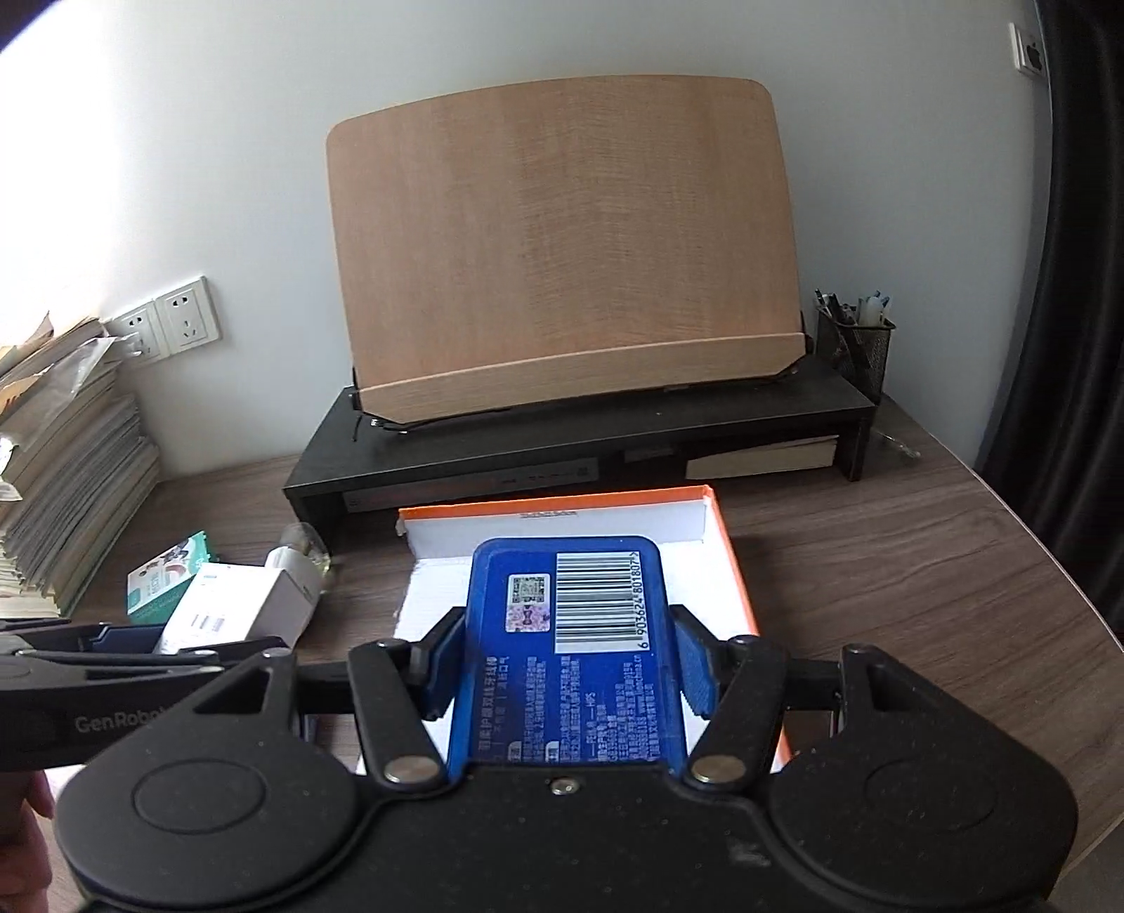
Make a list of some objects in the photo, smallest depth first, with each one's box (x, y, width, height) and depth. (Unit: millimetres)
- white box: [154, 563, 161, 91]; 179 mm
- teal box: [126, 531, 86, 93]; 357 mm
- white box: [395, 485, 364, 271]; 359 mm
- black monitor stand: [285, 356, 591, 183]; 395 mm
- white wall socket: [106, 301, 65, 65]; 472 mm
- white wall socket: [155, 277, 66, 77]; 481 mm
- black mesh pen holder: [816, 309, 80, 95]; 501 mm

